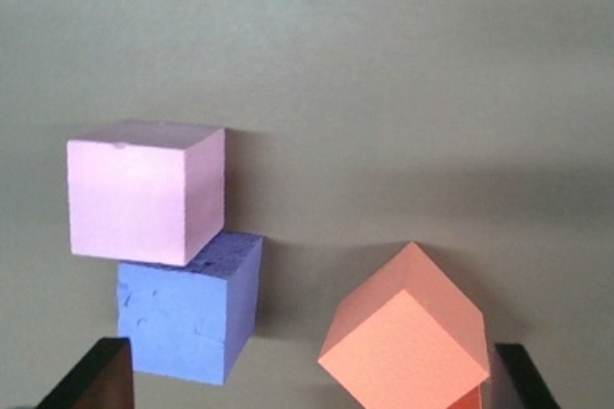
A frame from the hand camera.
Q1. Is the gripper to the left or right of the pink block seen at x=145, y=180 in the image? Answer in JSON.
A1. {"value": "right"}

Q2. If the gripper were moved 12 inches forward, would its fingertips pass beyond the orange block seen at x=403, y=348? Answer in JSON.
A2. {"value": true}

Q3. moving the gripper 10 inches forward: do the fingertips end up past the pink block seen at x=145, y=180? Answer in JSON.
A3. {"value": true}

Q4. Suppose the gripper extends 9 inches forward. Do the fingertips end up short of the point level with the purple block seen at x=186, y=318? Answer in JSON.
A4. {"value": false}

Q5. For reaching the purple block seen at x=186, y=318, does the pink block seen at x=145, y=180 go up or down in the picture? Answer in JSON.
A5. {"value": "down"}

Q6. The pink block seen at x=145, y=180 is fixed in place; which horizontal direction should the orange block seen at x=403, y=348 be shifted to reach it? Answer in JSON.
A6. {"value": "left"}

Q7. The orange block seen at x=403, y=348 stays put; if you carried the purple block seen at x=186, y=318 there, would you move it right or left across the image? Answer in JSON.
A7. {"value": "right"}

